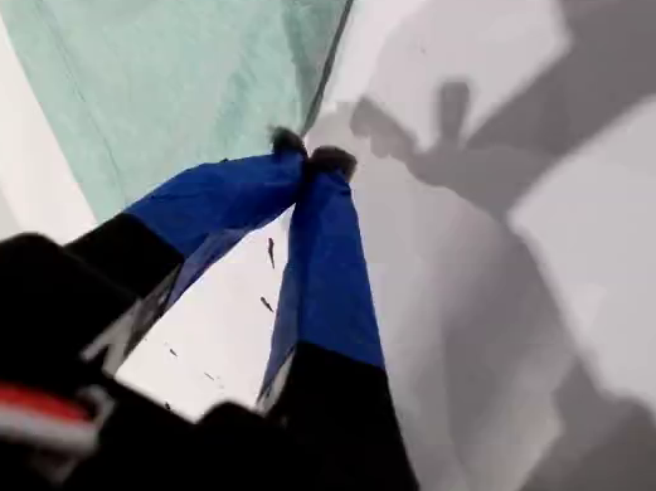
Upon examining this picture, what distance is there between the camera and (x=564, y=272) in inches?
6.50

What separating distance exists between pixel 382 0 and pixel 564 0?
0.051 metres

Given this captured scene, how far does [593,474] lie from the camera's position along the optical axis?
6.72 inches

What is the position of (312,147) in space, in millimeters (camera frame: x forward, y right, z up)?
(204, -5, 33)

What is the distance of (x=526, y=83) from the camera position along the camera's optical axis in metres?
0.161

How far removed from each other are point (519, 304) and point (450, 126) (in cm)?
5.3

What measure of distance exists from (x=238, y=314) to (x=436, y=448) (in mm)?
88

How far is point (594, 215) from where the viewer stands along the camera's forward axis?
158 mm

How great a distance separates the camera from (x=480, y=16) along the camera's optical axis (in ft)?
0.541

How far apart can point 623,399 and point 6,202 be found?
30.2cm

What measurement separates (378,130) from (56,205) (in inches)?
7.32

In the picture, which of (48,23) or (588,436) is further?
(48,23)

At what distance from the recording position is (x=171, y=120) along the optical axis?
0.237 meters

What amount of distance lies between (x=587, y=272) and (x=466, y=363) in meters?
0.045

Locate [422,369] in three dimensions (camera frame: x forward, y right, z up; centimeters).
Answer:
(19.5, 2.9, -3.8)

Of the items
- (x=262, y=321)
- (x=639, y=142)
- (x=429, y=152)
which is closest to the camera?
(x=639, y=142)

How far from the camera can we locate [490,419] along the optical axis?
0.607 feet

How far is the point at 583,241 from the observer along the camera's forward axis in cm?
16.1

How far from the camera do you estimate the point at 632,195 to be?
153 mm

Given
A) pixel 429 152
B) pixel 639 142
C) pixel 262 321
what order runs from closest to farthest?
pixel 639 142
pixel 429 152
pixel 262 321

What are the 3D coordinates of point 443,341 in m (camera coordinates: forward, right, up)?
(0.189, 0.035, -0.029)

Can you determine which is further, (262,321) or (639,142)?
(262,321)
